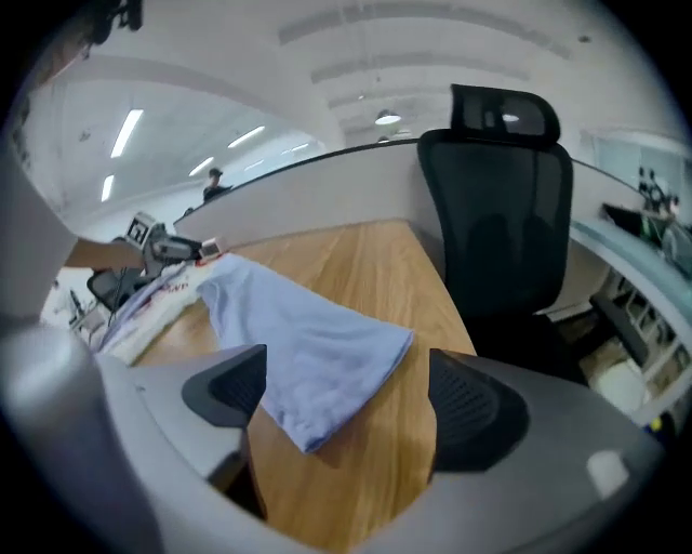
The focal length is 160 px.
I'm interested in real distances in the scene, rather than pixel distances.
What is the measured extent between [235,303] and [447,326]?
31.0 cm

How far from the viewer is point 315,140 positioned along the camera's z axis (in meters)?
4.211

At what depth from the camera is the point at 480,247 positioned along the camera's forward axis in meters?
0.366

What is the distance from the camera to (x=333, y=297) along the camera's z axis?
225 millimetres

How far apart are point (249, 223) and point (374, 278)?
66.1 cm

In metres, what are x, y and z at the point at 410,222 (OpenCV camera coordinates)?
(0.228, -0.169, 0.546)

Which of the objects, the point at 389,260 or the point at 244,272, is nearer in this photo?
the point at 389,260

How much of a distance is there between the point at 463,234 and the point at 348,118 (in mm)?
6545

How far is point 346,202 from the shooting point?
1.820 feet

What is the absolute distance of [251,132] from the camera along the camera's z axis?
3.210 meters

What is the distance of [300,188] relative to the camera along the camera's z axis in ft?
1.809

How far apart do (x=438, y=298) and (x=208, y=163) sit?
24.572 feet

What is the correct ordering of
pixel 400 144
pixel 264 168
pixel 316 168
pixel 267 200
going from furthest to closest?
pixel 264 168
pixel 267 200
pixel 316 168
pixel 400 144

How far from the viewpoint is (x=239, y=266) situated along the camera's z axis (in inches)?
14.86

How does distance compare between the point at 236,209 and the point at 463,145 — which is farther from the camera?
the point at 236,209

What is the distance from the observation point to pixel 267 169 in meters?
4.704

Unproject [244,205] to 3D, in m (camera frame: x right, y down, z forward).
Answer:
(-0.431, -0.278, 0.609)
